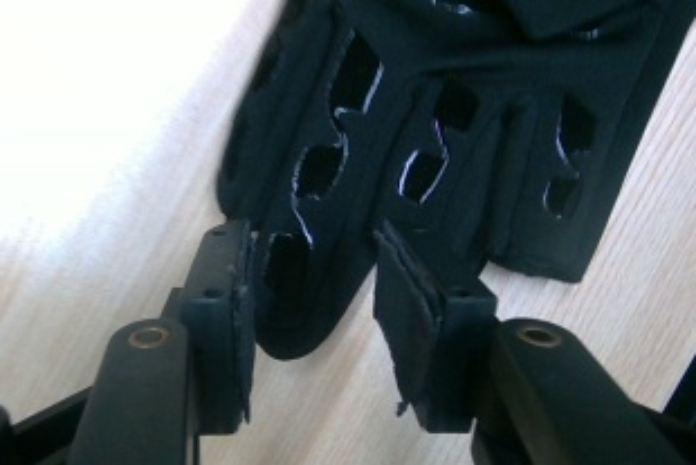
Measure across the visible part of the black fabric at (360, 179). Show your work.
Physical size ≈ 10.0 cm
Endpoints: (218, 179), (620, 179)
Size in the image = 620 − 218 = 402 px
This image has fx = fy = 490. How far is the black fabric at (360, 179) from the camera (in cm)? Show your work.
Distance = focal length × physical size / size in the image = 490 × 10.0 / 402 = 12.2 cm
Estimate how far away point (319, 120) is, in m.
0.12
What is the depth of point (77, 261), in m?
0.13
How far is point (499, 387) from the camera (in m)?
0.07
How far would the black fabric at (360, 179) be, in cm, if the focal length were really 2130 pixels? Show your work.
Distance = focal length × physical size / size in the image = 2130 × 10.0 / 402 = 53.0 cm
